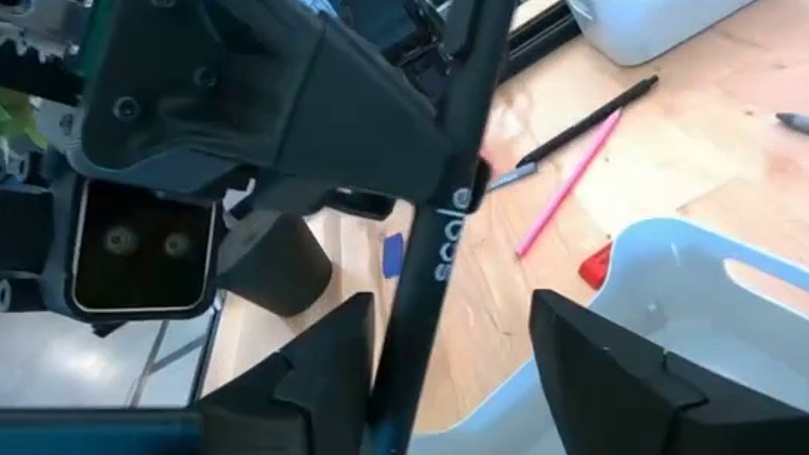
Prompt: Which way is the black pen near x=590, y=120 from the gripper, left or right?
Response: Right.

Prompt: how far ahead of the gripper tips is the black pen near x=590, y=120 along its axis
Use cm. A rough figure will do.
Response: About 34 centimeters.

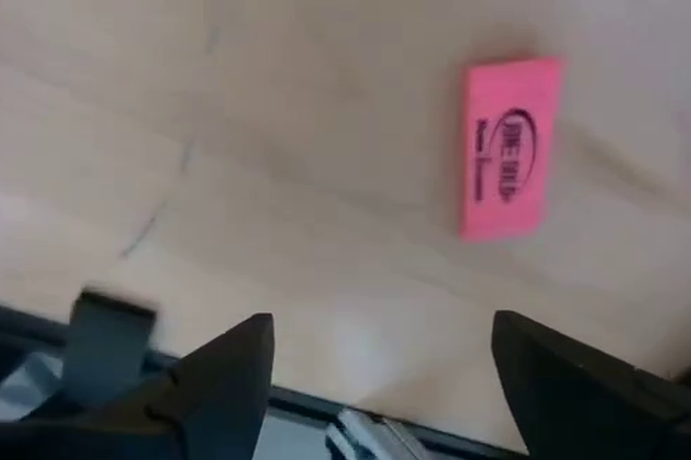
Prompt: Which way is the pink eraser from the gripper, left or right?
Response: Right.

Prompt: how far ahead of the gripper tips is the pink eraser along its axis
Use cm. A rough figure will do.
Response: About 2 centimeters.

